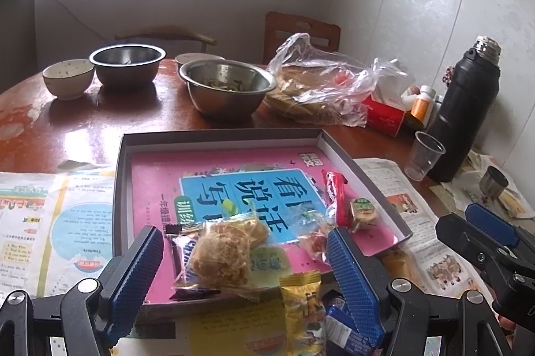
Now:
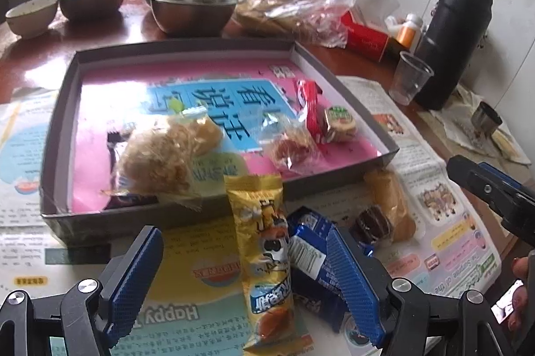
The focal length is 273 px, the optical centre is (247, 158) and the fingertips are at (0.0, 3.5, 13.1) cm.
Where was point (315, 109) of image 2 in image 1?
[343, 203]
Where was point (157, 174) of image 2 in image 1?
[224, 274]
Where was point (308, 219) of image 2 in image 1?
[338, 301]
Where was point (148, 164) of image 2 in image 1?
[217, 266]
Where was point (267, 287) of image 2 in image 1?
out of view
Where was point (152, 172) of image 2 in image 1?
[220, 272]
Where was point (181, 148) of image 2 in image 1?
[243, 253]
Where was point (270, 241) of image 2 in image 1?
[312, 323]
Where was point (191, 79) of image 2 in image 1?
[232, 170]
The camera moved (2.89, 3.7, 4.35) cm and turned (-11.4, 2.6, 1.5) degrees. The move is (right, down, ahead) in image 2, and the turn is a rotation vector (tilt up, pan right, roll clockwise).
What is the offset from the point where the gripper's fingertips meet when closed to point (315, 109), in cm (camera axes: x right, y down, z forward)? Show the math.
In image 1: (343, 203)
Lens distortion: too large to triangulate
Estimated depth: about 25.4 cm
Right of the camera: about 6.5 cm
Down from the camera: about -4.7 cm
Offset = (right, down, depth) - fingertips = (6.5, -4.7, 25.4) - (0.0, 3.5, 13.1) = (6.5, -8.2, 12.3) cm
Would the fingertips close on that exact spot? no
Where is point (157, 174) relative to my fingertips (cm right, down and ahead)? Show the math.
In image 1: (224, 274)
Lens distortion: small
With the camera's turn undone = (224, 274) rotated by (11.4, -2.6, -1.5) degrees = (215, 215)
Shift in x = 215 - 157 = 58 px
Pixels from centre = 215 - 247 = -32 px
Depth = (focal length * move right - pixels from centre * move ahead) / shift = (273 * 2.89 - (-32) * 4.35) / 58 = (788.97 - (-139.2)) / 58 = 928.17 / 58 = 16.0 cm
Right of the camera: about -5.5 cm
Down from the camera: about 1.0 cm
Offset = (right, down, depth) - fingertips = (-5.5, 1.0, 16.0) - (0.0, 3.5, 13.1) = (-5.5, -2.5, 2.9) cm
Would the fingertips close on that exact spot? no
